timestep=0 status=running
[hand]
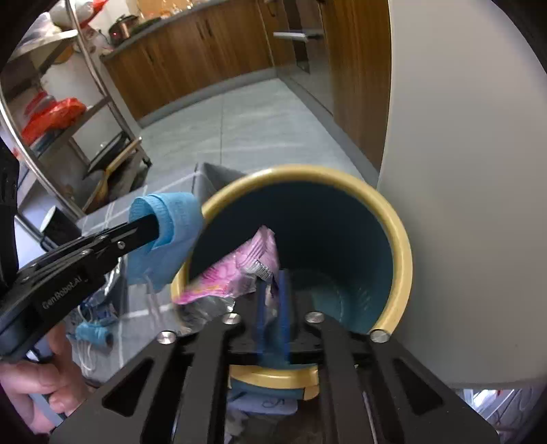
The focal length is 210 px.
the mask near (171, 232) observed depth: 122 mm
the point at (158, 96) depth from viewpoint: 1238 mm
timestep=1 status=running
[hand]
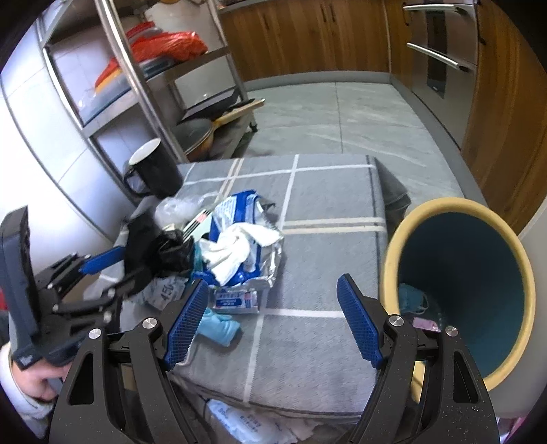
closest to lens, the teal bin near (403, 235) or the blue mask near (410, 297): the teal bin
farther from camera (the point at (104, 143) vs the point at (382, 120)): the point at (382, 120)
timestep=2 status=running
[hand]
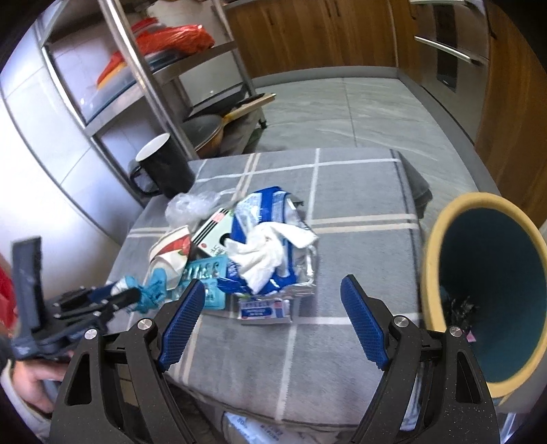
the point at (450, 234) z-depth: 192 mm
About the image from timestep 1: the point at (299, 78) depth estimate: 1311 mm
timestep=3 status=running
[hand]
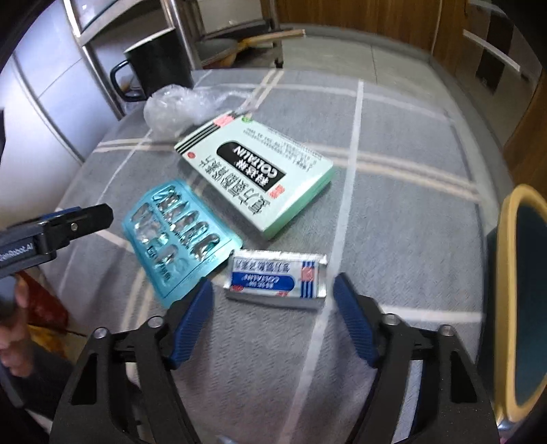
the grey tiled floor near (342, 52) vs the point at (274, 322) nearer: the point at (274, 322)
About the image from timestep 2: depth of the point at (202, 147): 537 mm
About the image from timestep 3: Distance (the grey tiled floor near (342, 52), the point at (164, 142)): 1207 mm
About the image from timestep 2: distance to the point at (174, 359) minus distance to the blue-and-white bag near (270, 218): -181 mm
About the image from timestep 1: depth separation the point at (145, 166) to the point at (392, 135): 409 mm
